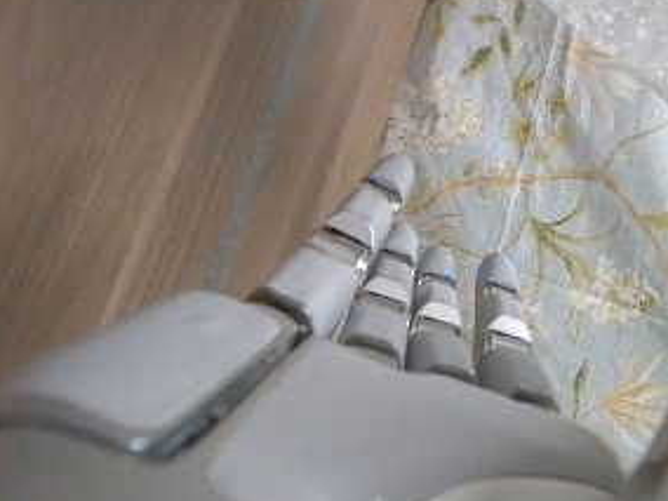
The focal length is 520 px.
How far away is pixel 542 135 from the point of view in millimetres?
581

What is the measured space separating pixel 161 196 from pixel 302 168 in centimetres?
16.6

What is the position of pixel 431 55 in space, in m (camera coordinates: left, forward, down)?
(-0.120, 0.625, -0.217)

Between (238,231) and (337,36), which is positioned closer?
(238,231)

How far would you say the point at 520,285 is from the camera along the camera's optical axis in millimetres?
578

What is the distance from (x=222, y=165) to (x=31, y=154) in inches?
4.95

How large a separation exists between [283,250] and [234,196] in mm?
103

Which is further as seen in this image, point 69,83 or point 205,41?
point 205,41

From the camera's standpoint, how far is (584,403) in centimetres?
55.2

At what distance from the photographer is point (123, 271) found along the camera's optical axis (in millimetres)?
304

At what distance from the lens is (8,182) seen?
0.233 meters

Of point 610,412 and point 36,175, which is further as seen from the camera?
point 610,412

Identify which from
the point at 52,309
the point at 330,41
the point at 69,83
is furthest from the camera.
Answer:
the point at 330,41

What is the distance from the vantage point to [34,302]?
26.0cm

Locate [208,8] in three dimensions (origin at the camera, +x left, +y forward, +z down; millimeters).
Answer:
(58, 301, -115)

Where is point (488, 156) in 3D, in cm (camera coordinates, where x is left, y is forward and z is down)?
(-18.2, 59.8, -10.4)

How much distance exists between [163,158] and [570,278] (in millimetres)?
444

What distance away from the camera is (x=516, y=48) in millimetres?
596

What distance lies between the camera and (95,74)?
0.252m

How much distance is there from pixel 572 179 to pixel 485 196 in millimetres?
105

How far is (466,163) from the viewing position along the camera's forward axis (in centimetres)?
60.4

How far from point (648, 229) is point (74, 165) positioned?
1.759 feet

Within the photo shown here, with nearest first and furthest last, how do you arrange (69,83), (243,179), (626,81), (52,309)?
(69,83) < (52,309) < (243,179) < (626,81)
